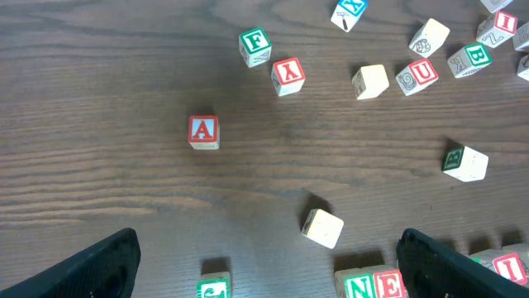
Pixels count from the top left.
If the image were mistakenly rotated 180 degrees, which side of centre would the green-lettered cube at (465, 162) land on, right or left? left
Suppose the planner mirrors the frame horizontally. Which side, left or right, holds the green-lettered cube at (465, 162)? left
A scan reads the image's pixels row by row starting from the bottom. Which does it reach first, the green-lettered cube at (465, 162) or the block at (431, 36)? the green-lettered cube
